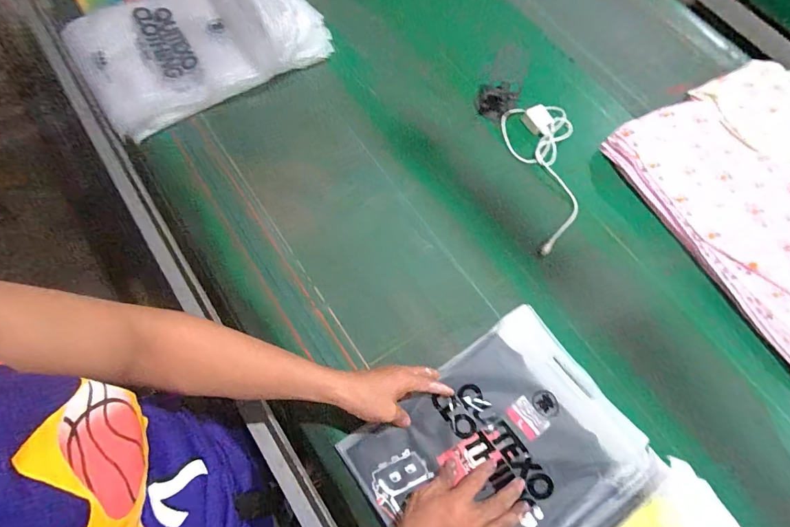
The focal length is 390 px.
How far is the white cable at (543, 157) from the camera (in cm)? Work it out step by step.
Endpoints: (509, 108), (553, 249)
Physical span ≈ 27.0 cm
Apparent span = √((553 - 509)² + (249 - 108)²) = 148 px
Distance from the camera = focal length × physical span / apparent span = 390 × 27.0 / 148 = 71.1 cm
